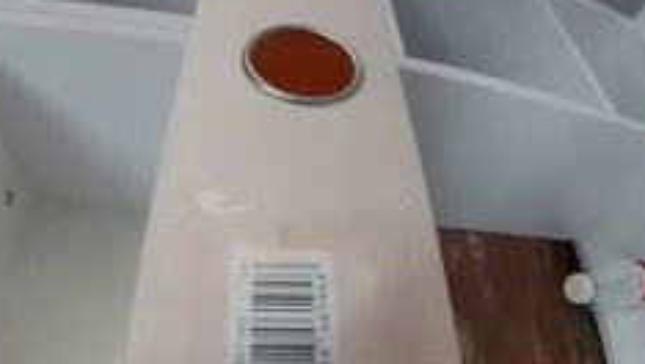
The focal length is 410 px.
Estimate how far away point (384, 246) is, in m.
0.10
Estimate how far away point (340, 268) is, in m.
0.10
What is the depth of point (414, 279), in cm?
9.9
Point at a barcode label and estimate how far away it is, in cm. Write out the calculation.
Position in the image: (279, 293)
Edge pixels: (230, 357), (334, 357)
Apparent span = 334 - 230 = 104 px
Physical span: about 2.3 cm
Depth = focal length * physical span / apparent span = 410 * 2.3 / 104 = 9.1 cm
